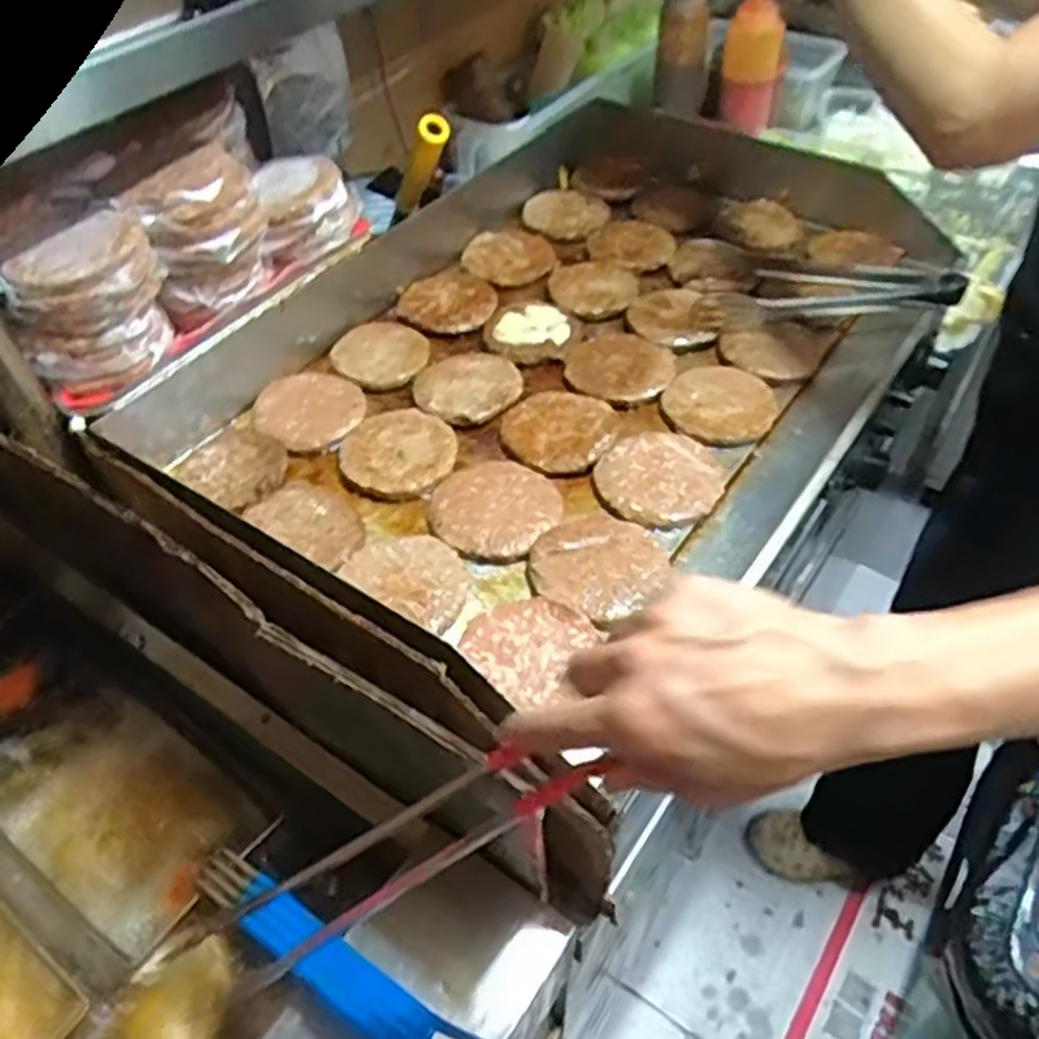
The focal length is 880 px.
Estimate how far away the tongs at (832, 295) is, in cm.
87.7
